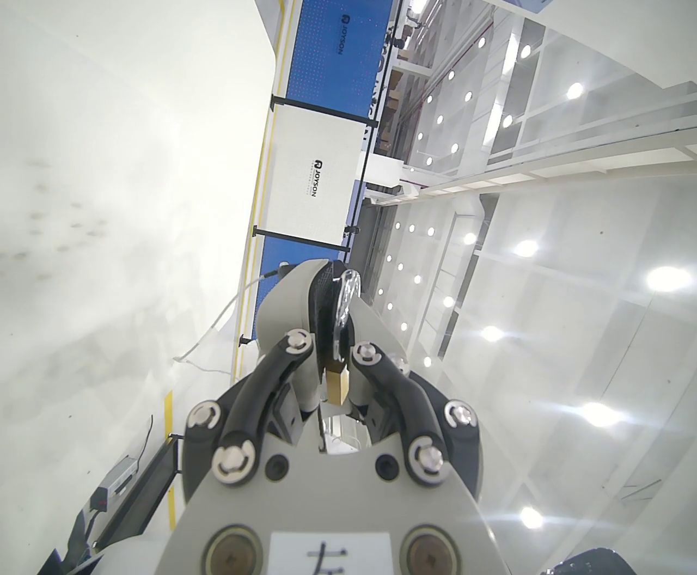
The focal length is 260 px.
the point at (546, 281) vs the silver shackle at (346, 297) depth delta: 145.8 in.
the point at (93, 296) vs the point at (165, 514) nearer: The point at (93, 296).
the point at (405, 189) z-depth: 226.2 in.
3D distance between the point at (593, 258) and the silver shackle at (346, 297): 186.7 in.
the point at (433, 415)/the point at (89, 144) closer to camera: The point at (433, 415).
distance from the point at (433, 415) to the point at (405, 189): 246.5 in.
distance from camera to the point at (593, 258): 131.3 in.
